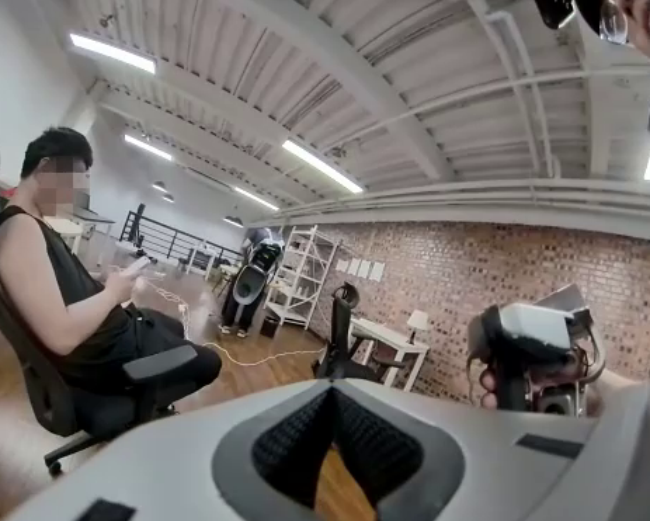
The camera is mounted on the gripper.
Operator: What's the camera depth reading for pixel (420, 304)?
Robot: 2.41 meters.
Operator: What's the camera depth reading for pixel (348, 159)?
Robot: 3.09 meters.
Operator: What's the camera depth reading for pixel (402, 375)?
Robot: 2.19 meters.
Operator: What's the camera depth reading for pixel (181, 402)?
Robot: 1.03 meters.
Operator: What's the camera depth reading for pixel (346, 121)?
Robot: 2.31 meters.
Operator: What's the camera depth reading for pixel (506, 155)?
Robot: 1.67 meters.
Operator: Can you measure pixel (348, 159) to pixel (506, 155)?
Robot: 2.12 meters.
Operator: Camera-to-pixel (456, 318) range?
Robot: 2.01 meters.
